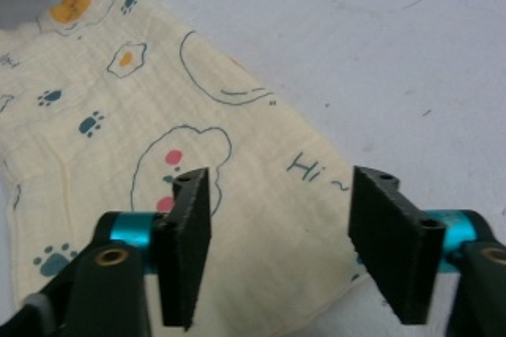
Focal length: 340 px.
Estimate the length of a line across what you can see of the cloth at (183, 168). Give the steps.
Real span ~ 15.3 cm
Opposite edges: (9, 220), (313, 130)
Span in the image = sqrt((313 - 9)**2 + (220 - 130)**2) = 317 px
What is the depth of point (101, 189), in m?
0.166
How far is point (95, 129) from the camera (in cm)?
19.0
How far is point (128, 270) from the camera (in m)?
0.062
